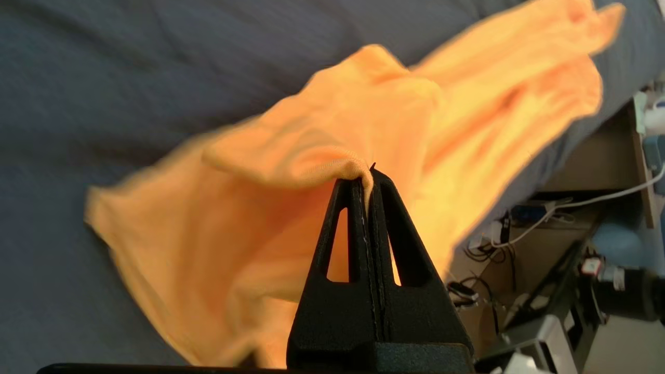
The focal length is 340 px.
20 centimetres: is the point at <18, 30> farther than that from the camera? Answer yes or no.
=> No.
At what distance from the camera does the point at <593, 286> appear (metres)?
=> 0.553
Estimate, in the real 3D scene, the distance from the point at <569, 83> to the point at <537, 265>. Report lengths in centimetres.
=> 118.4
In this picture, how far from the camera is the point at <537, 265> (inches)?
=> 53.7
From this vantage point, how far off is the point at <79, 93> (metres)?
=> 0.135
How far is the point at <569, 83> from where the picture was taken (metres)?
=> 0.401
